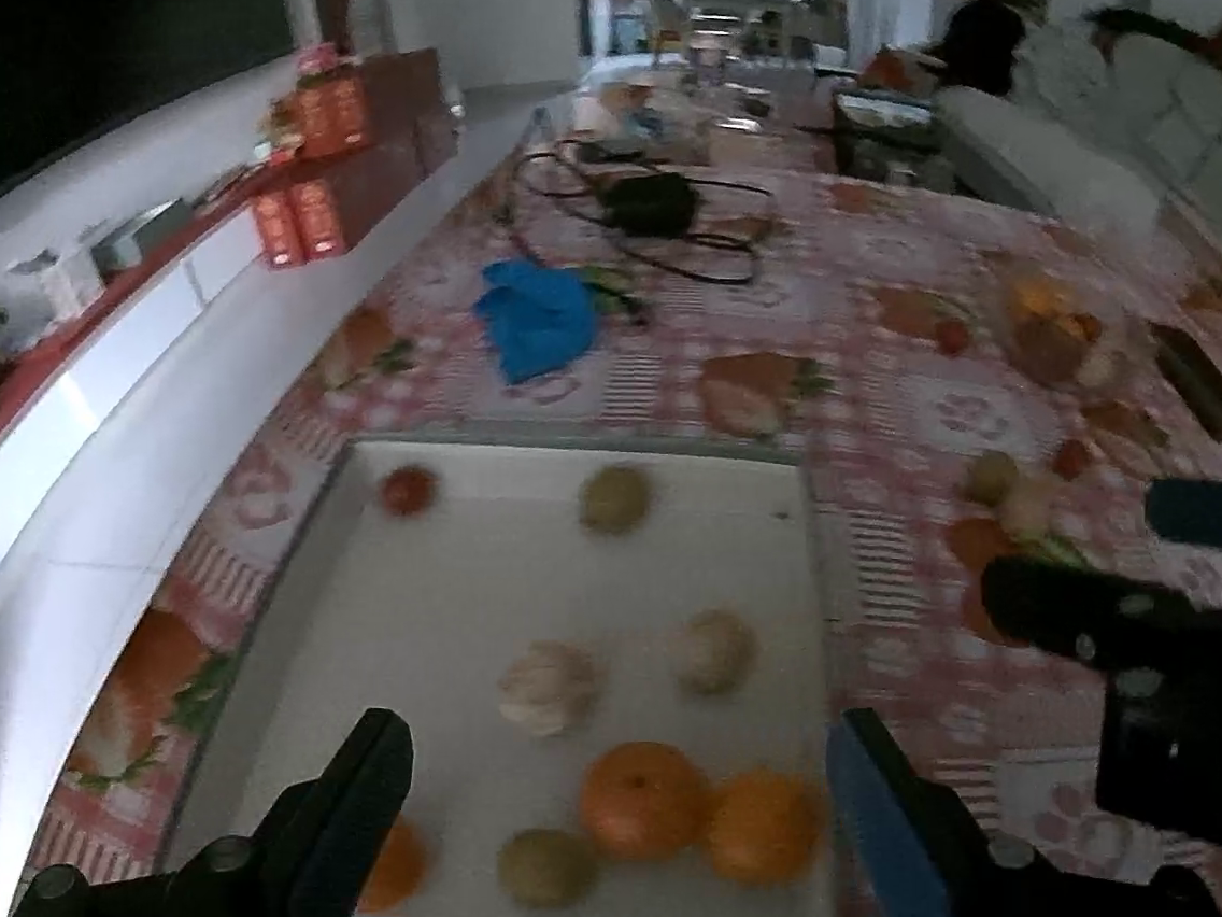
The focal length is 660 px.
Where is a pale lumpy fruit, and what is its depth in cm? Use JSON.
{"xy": [714, 649], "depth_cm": 22.6}
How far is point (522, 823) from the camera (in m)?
0.203
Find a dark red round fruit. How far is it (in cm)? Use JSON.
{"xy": [409, 489], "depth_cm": 29.3}
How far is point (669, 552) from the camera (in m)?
0.278
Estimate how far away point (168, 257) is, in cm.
139.2
